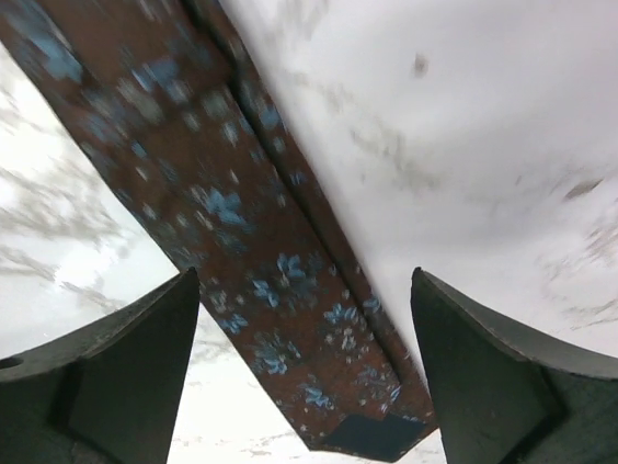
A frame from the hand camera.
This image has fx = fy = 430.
Depth check: which is nearer the camera, the surface at (135, 289) or the surface at (584, 46)?
surface at (584, 46)
Is the surface at (470, 313) in excess of 20 cm from the lens? (Y/N)
N
Which one is closer up, the surface at (381, 418) or the surface at (58, 325)?
surface at (58, 325)
Please verify whether the lens is less than 30 cm from the surface at (409, 98). (Y/N)
Y
How long would a straight line from the surface at (584, 46) to the surface at (58, 325) be, in cm? Leave out the unit.
23.5
Could you estimate how far the surface at (442, 411) is from the camera, in cm? Leave out the unit.
11.8
